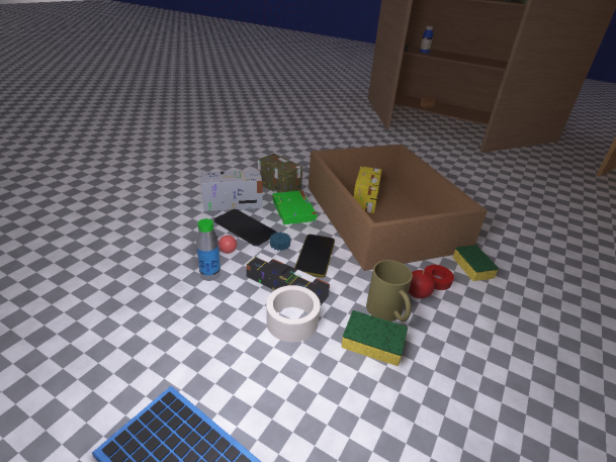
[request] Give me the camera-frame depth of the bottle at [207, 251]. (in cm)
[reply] 81.2 cm.
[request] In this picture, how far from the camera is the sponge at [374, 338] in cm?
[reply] 71.1 cm.
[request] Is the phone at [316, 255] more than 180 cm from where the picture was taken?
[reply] No.
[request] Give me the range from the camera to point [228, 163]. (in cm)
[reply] 132.9 cm.
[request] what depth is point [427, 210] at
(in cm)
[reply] 114.0 cm.
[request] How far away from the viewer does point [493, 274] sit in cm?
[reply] 90.8 cm.
